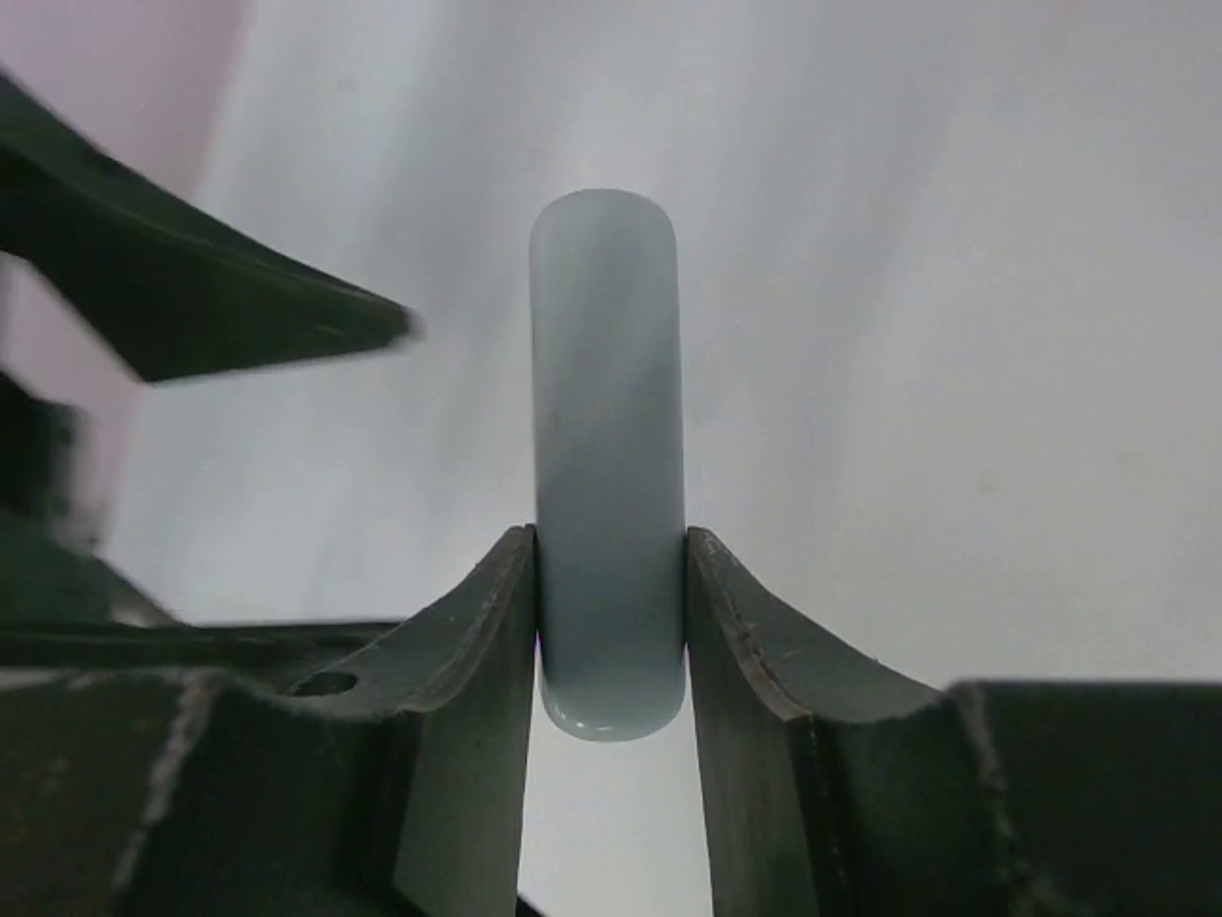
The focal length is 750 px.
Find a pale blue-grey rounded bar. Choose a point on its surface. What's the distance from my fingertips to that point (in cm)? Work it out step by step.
Where the fingertips would meet: pixel (613, 548), depth ≈ 14.9 cm
Pale blue-grey rounded bar: pixel (604, 272), depth ≈ 14.2 cm
Ahead = object depth - fingertip depth = 14.2 - 14.9 = -0.7 cm
Right of the fingertips ≈ -0.2 cm
Down from the fingertips ≈ -5.3 cm
Straight-line distance = sqrt(ahead^2 + right^2 + down^2) = sqrt((-0.7)^2 + (-0.2)^2 + (-5.3)^2) = 5.3 cm
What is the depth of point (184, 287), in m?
0.178
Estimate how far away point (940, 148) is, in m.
0.263
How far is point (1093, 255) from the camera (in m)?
0.239
